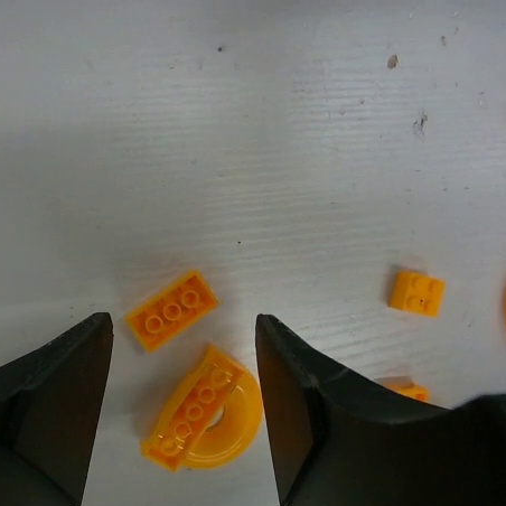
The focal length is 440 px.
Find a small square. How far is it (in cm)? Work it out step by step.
Position in the image: (417, 291)
Endpoints: (394, 288), (441, 299)
Size in the image = sqrt((441 - 394)**2 + (299 - 288)**2) = 48 px
Physical size ~ 1.9 cm
Depth = focal length * physical size / size in the image = 440 * 1.9 / 48 = 17.4 cm
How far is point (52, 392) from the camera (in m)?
0.091
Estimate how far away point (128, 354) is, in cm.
16.6
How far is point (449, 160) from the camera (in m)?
0.182
